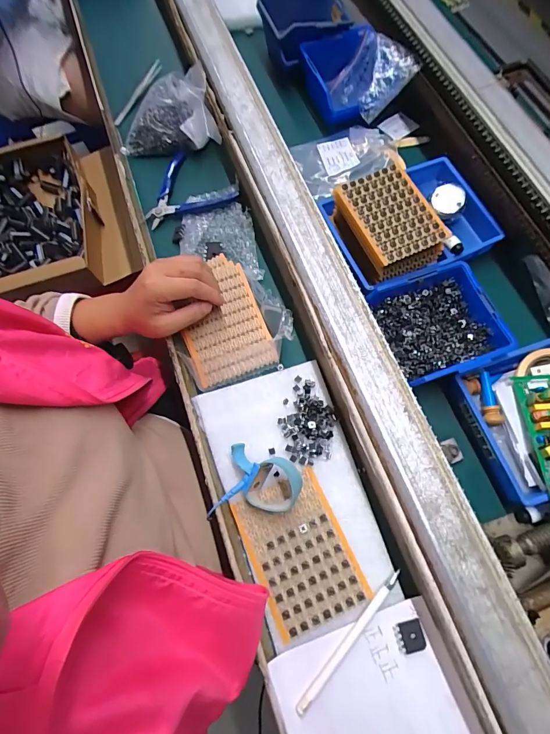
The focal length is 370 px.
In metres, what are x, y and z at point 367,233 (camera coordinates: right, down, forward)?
(0.108, -0.157, 0.440)

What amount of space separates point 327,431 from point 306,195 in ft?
0.859

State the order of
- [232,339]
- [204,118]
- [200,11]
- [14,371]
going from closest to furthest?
[14,371] < [232,339] < [204,118] < [200,11]

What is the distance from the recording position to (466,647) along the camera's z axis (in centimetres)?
27.3

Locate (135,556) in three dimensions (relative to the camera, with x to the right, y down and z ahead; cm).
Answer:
(-8.4, 11.4, 22.5)

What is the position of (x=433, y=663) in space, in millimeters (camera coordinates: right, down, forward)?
(128, 240, 304)

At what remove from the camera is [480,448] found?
41.3 cm

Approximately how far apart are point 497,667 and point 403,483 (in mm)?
133

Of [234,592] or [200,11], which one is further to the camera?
[200,11]

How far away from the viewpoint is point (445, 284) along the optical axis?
1.484ft

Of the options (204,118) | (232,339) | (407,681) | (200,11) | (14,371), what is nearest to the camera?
(14,371)

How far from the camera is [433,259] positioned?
0.472 meters

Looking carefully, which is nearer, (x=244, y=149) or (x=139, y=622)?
(x=139, y=622)

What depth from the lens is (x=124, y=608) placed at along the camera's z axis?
0.219 m

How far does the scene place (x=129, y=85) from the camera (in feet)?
2.656

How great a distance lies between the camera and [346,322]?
35.5 centimetres

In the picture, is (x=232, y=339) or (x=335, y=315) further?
(x=232, y=339)

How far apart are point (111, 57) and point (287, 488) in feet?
3.274

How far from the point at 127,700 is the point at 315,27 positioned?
82.6 centimetres

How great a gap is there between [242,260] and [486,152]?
1.118ft

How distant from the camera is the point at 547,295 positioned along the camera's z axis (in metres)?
0.469

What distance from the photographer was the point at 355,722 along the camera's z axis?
30.1 centimetres

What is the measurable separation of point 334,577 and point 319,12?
0.817m
